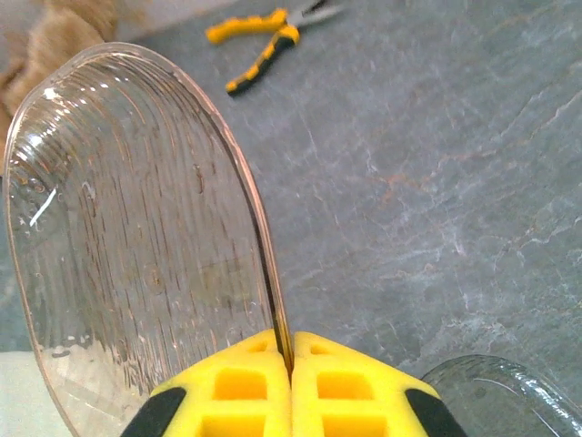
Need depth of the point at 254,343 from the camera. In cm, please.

I'd say 8.3 cm.

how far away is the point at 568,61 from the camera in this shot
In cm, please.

30.4 cm or so.

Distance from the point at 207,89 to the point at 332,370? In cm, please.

That's roughly 38.2 cm.

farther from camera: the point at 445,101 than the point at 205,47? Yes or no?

no

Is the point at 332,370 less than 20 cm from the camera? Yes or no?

yes

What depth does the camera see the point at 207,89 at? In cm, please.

About 39.6 cm.

